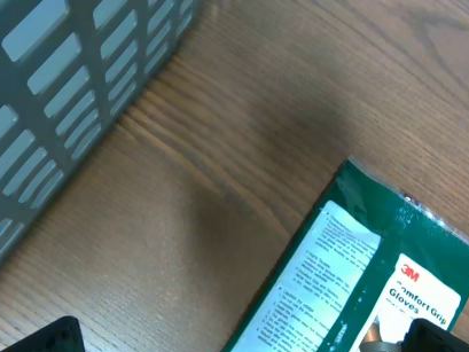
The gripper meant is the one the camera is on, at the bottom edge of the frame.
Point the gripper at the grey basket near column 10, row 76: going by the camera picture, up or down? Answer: up
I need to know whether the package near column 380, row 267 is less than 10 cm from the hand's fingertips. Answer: Nope.
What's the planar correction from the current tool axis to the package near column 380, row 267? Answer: Right by 10.5 cm / down by 9.2 cm.
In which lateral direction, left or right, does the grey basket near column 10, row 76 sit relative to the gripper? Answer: left
